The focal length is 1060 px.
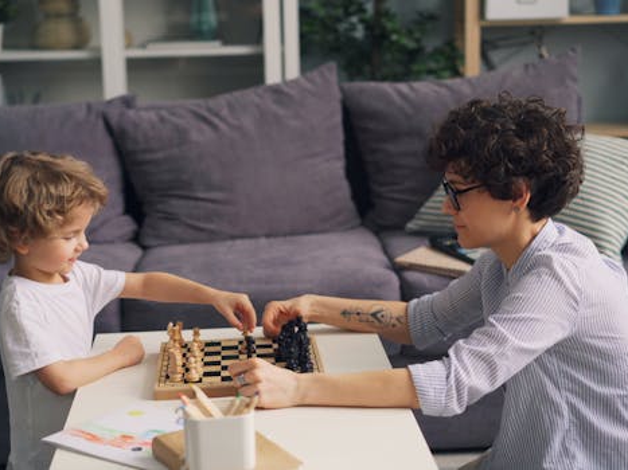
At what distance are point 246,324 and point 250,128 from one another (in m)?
1.36

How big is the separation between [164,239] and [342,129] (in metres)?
0.63

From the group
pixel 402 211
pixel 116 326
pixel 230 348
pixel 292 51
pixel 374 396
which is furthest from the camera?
pixel 292 51

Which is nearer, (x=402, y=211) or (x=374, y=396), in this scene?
(x=374, y=396)

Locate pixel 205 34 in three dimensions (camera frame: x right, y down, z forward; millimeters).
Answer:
(-393, -726, 3825)

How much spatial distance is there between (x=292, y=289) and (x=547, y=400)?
115cm

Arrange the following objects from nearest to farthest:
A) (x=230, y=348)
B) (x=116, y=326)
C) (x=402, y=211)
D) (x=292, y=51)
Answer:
(x=230, y=348) → (x=116, y=326) → (x=402, y=211) → (x=292, y=51)

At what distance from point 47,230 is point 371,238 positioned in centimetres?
146

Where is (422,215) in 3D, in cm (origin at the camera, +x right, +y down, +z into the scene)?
(31, -6, 301)

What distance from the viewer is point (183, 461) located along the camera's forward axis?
1.25m

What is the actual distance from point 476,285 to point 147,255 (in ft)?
4.48

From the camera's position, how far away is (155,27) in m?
3.85

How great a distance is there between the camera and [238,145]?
304 cm

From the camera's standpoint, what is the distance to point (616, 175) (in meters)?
2.78

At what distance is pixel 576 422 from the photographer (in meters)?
1.49

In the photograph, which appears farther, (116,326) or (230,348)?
(116,326)

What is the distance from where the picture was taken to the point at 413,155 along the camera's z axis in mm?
3092

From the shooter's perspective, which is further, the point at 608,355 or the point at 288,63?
the point at 288,63

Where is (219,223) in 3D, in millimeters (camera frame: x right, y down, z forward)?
(-268, -32, 3010)

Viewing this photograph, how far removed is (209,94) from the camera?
3.89 meters

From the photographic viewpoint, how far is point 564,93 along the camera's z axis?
308 cm

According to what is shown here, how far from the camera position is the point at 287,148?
10.0ft

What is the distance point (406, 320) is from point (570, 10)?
2.57m
